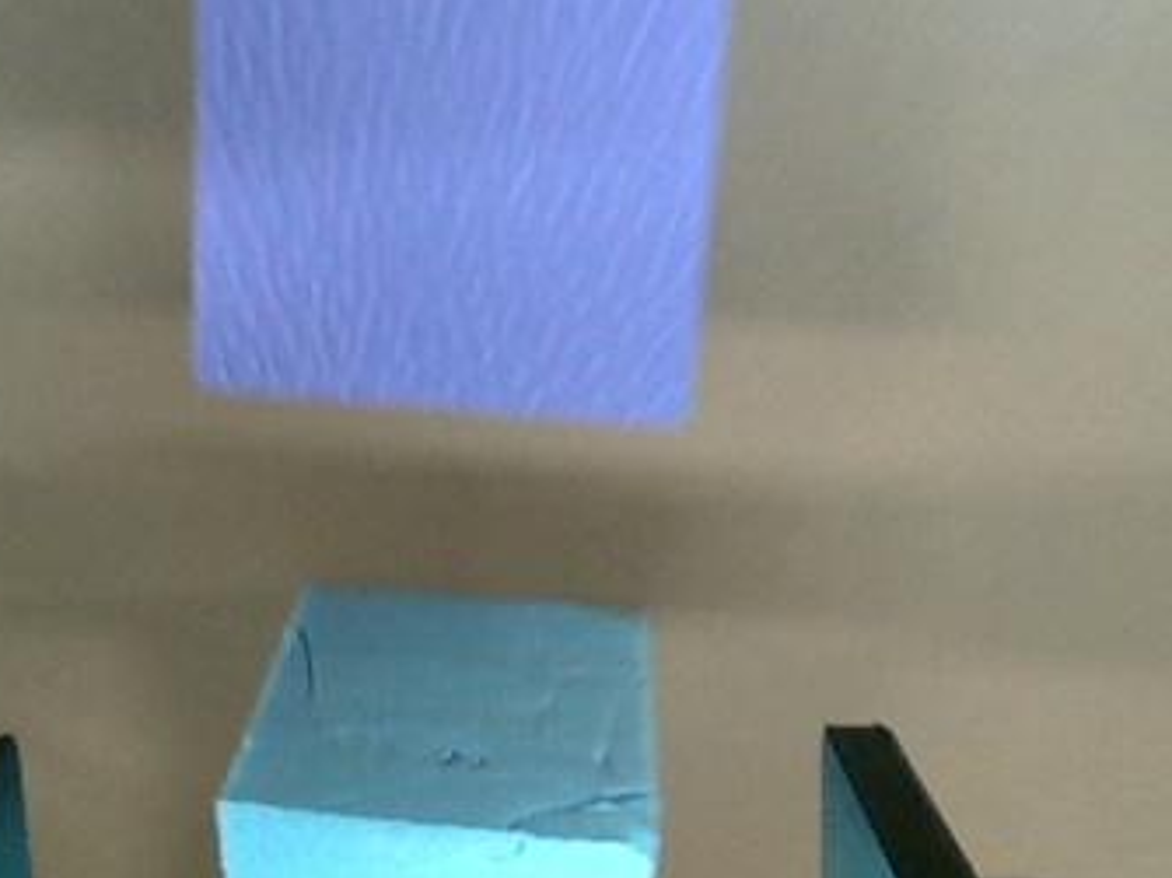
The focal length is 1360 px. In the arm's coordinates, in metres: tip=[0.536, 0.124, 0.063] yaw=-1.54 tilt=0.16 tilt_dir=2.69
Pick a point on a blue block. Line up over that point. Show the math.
Blue block: at (456, 732)
Going straight down, the gripper lands at: (477, 528)
Offset right in the image ≈ 0.001 m
Offset up in the image ≈ -0.012 m
Image right, in the arm's axes = (cos(yaw), sin(yaw)) = (cos(-1.54), sin(-1.54)) = (0.031, -1.000)
Image up, in the arm's axes = (-sin(yaw), cos(yaw)) = (1.000, 0.031)
Move = offset right × image right + offset up × image up = 0.001 × (0.031, -1.000) + (-0.012) × (1.000, 0.031) = (-0.012, -0.001) m
Target = tip + move = (0.536, 0.124) + (-0.012, -0.001) = (0.524, 0.123) m
Length of the move = √((-0.012)² + (-0.001)²) = 0.012 m
Lined up to begin with (within 0.02 m)? 0.012 < 0.02, so yes
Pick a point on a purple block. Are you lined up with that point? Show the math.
Purple block: at (467, 145)
Going straight down, the gripper lands at: (477, 528)
Offset right in the image ≈ 0.006 m
Offset up in the image ≈ 0.076 m
Image right, in the arm's axes = (cos(yaw), sin(yaw)) = (cos(-1.54), sin(-1.54)) = (0.031, -1.000)
Image up, in the arm's axes = (-sin(yaw), cos(yaw)) = (1.000, 0.031)
Move = offset right × image right + offset up × image up = 0.006 × (0.031, -1.000) + 0.076 × (1.000, 0.031) = (0.076, -0.004) m
Target = tip + move = (0.536, 0.124) + (0.076, -0.004) = (0.612, 0.120) m
Length of the move = √(0.076² + (-0.004)²) = 0.076 m
Lined up (within 0.02 m)? 0.076 ≥ 0.02, so no
